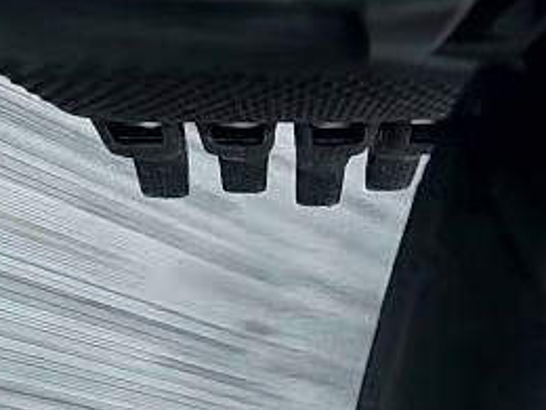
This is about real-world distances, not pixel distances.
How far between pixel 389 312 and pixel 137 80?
37 mm

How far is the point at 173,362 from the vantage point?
68.7 centimetres

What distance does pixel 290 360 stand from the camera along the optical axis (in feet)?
2.574

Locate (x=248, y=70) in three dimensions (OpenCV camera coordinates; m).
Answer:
(-0.002, -0.013, 0.064)

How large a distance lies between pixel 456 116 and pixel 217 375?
2.286ft

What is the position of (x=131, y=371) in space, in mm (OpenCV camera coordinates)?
(-152, 178, 657)

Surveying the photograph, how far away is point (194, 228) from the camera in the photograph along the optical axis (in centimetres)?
73.6

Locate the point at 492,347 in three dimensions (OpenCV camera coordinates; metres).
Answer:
(0.017, 0.011, 0.047)

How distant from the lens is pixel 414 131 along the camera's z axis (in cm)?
10.9

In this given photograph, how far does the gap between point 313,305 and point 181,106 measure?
0.757m

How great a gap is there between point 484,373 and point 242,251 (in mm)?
727

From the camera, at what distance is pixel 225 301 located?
0.744m

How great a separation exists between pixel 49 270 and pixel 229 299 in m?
0.215

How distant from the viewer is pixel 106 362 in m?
0.642

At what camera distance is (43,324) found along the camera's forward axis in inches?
24.07

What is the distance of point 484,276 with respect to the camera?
48 mm

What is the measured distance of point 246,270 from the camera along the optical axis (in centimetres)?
77.0

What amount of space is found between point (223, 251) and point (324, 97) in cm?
68.9
